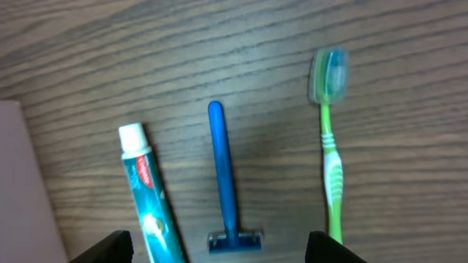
Question: which way to nudge the arm for the green toothbrush, left or right
Answer: right

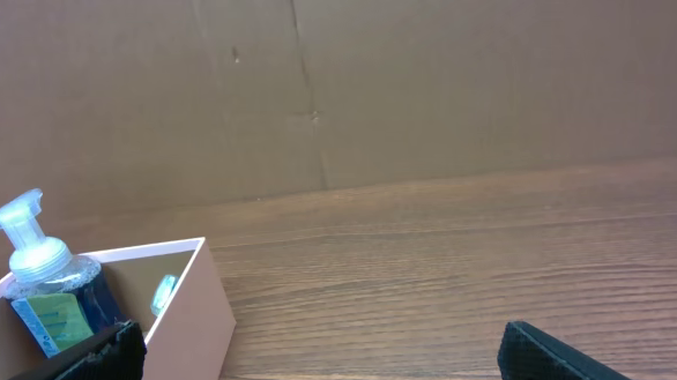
Question: which way to nudge the arm for the bottle at <59, 295>, left or right
Answer: left

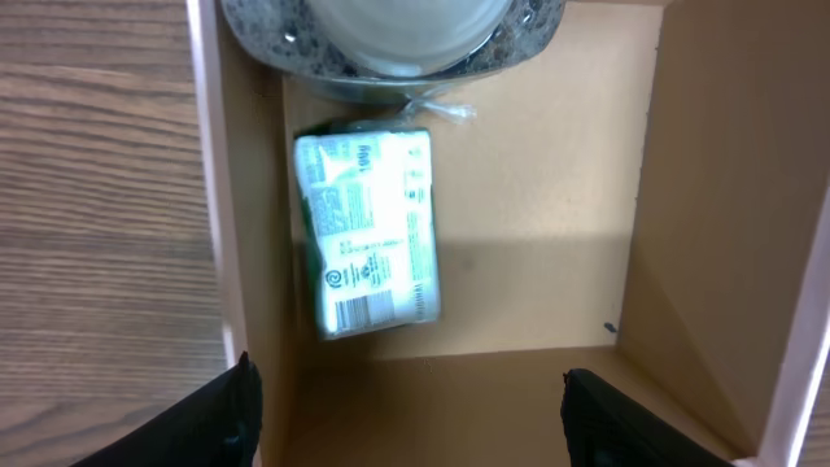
Question: which way to nudge the arm for the box at <632, 205>, left or right
Answer: right

